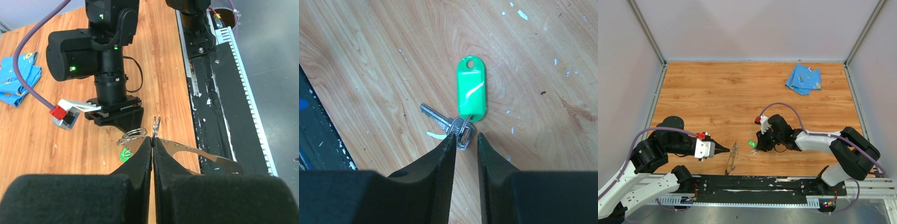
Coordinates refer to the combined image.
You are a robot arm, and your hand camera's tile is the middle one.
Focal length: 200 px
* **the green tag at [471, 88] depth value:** 146 mm.
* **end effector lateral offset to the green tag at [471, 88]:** Right by 4 mm.
